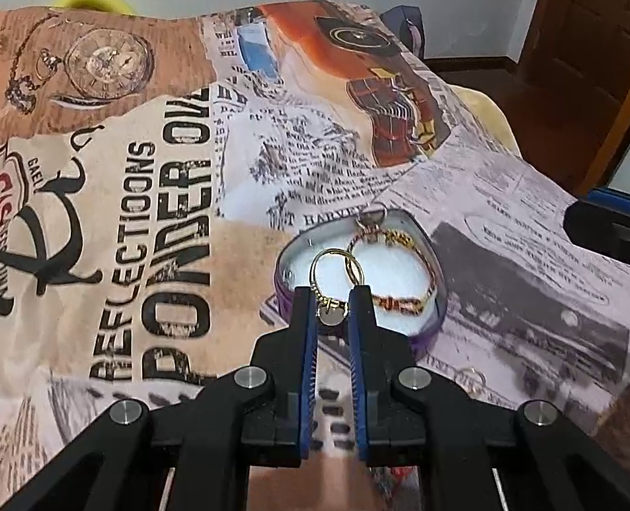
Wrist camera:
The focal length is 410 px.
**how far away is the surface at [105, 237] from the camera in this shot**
Around 10 inches.

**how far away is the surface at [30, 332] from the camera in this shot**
Around 7 inches.

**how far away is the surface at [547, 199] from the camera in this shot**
Around 13 inches.

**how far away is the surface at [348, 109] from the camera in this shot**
Around 16 inches.

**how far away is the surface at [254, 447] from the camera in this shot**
Around 3 inches.

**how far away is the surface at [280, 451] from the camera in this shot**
Around 3 inches.

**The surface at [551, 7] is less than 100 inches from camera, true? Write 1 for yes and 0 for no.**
1

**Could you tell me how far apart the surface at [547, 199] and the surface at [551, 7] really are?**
Around 74 inches, point to point.

